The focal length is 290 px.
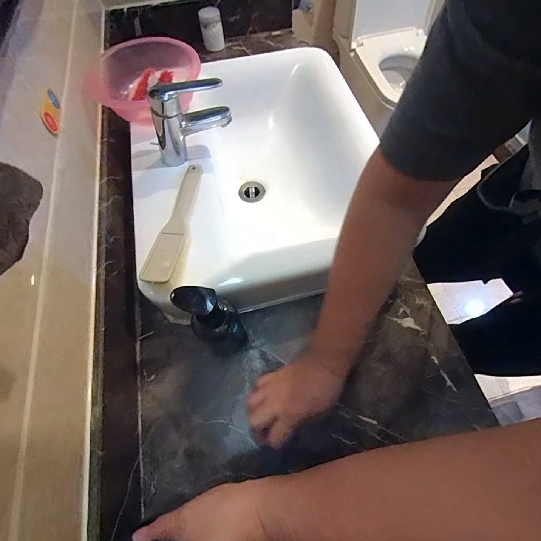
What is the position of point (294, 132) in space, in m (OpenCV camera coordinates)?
(0.056, -0.318, 0.657)

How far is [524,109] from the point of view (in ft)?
0.689

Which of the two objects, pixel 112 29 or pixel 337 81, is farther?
pixel 112 29

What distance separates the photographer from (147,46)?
563 millimetres

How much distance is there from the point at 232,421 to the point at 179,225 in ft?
0.962

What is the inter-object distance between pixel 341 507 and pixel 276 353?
24.2 centimetres

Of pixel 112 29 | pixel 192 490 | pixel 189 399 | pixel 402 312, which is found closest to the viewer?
pixel 192 490

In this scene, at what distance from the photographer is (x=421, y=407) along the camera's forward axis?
41.8 centimetres

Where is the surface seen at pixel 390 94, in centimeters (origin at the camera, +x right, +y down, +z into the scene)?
(56.1, -82.0, 133.4)

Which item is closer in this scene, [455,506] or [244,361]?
[455,506]

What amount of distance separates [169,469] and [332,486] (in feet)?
0.847

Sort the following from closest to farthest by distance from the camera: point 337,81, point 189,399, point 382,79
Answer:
point 189,399
point 337,81
point 382,79

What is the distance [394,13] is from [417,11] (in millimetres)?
93

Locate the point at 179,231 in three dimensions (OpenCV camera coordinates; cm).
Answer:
(-13.0, -5.6, 41.0)

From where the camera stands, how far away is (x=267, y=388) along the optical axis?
0.382m

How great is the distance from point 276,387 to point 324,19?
1.579 meters

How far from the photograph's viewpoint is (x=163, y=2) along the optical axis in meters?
0.748

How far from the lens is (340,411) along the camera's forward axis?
41.5 centimetres

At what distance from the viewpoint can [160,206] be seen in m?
0.469

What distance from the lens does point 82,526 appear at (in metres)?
0.285

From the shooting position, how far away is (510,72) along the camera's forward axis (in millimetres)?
195

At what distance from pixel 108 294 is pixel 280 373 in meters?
0.285
